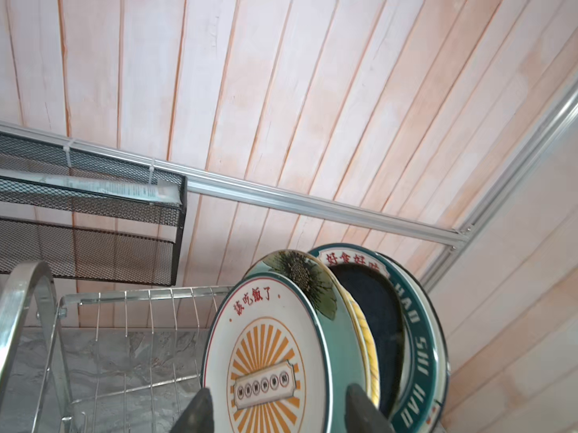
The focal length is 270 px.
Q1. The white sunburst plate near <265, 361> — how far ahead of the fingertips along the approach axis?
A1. 0.119 m

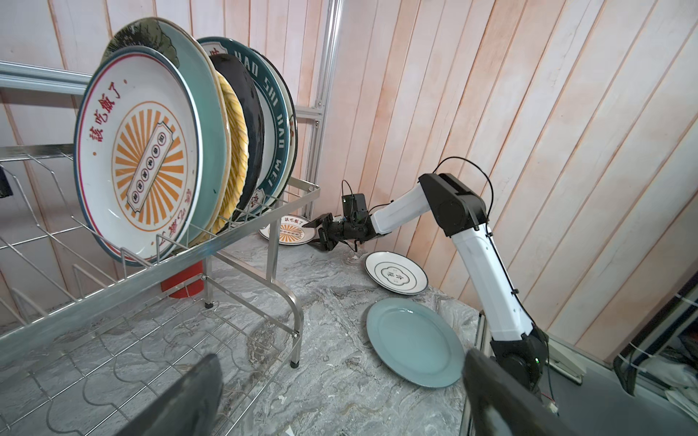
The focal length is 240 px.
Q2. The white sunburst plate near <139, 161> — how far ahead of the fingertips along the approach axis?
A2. 0.176 m

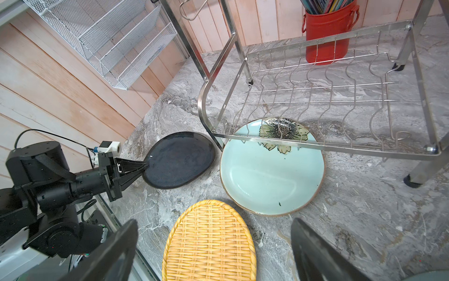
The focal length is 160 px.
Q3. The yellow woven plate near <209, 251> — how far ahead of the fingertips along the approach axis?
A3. 0.107 m

